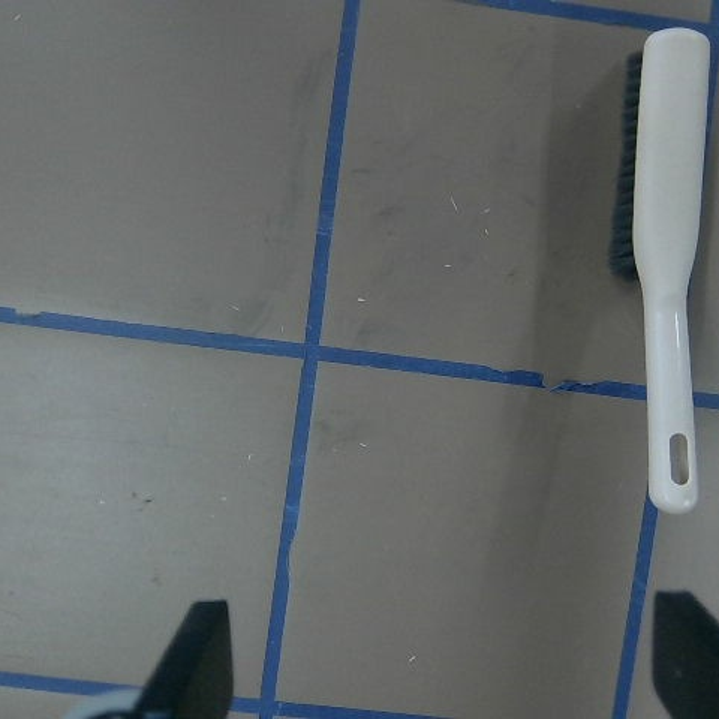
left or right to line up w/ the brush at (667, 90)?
right

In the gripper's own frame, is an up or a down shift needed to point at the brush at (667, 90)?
up

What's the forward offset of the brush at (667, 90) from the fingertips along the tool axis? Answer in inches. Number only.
10.2

